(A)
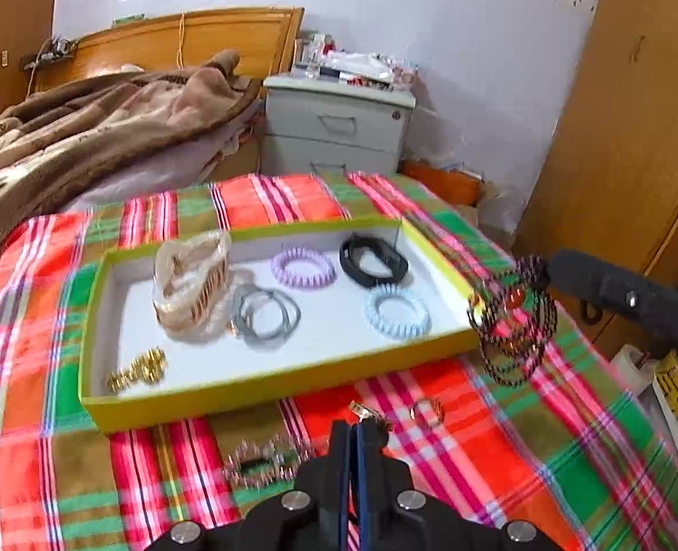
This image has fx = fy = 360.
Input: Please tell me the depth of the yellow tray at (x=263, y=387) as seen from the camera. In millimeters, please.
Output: around 187 mm
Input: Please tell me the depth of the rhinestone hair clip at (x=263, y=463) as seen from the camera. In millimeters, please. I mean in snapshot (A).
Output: around 170 mm
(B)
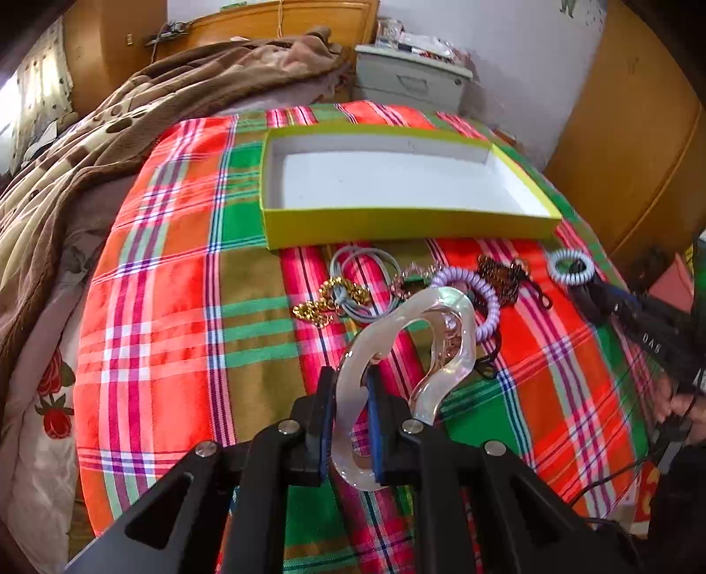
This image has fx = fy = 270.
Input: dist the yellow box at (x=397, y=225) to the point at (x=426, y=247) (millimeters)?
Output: around 31 mm
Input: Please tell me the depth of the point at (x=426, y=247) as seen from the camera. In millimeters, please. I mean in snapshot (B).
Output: around 198 mm
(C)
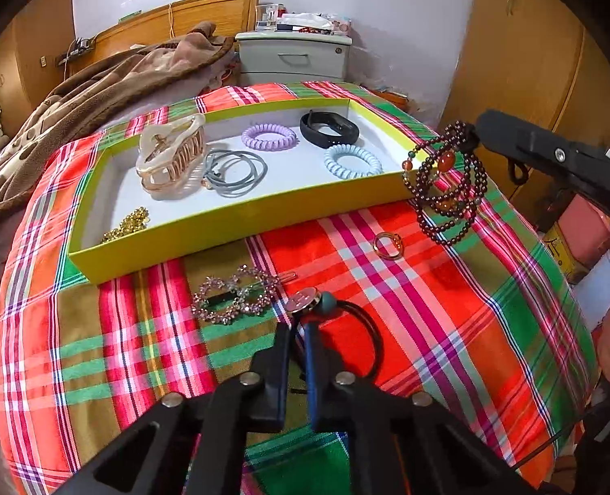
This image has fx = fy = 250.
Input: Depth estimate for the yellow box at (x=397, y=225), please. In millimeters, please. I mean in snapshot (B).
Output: around 182 mm
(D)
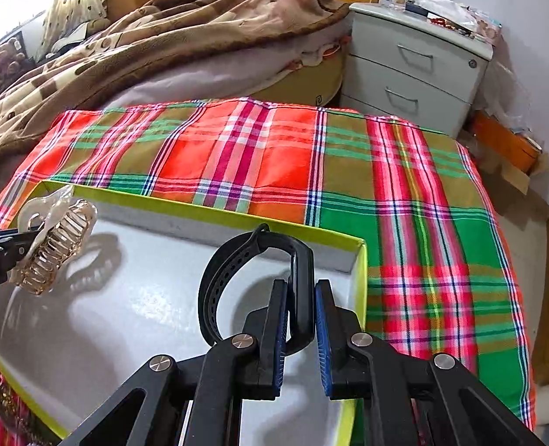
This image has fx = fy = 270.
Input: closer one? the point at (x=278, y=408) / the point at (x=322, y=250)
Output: the point at (x=278, y=408)
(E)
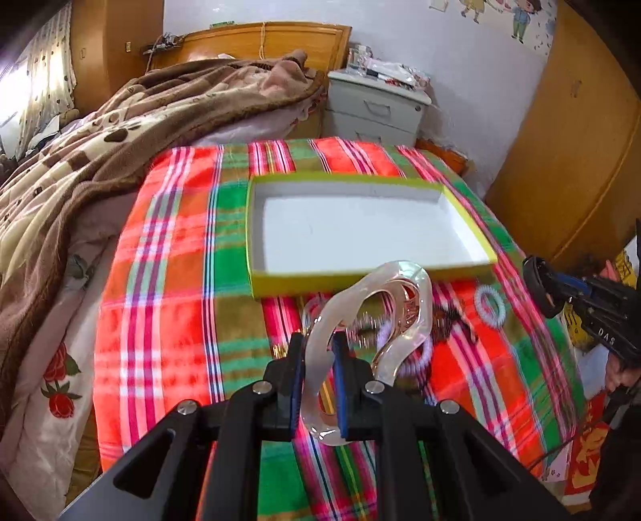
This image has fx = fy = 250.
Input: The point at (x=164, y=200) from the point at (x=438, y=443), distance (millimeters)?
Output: around 350 mm
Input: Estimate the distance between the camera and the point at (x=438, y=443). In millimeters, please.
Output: around 53 mm
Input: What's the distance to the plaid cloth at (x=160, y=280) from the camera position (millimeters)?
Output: around 203 mm
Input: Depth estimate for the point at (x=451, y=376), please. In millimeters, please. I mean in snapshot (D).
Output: around 51 mm
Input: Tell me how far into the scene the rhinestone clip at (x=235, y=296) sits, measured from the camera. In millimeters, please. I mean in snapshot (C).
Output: around 133 mm
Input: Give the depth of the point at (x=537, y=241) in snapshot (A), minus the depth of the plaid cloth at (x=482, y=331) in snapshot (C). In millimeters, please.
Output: 1104 mm
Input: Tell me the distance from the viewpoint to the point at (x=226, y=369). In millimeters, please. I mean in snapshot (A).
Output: around 213 mm
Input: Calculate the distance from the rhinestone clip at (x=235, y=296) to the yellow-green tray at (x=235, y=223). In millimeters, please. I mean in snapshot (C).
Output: around 42 mm
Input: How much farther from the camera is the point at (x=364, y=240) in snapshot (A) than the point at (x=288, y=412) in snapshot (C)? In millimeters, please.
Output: 238 mm
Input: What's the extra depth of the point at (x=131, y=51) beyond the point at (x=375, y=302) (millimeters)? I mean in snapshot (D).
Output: around 255 mm
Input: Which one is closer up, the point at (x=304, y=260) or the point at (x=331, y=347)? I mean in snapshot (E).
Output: the point at (x=331, y=347)
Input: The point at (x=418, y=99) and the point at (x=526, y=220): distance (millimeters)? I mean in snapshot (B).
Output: around 819 mm
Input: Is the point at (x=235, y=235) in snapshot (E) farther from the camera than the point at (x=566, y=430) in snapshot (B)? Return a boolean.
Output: true
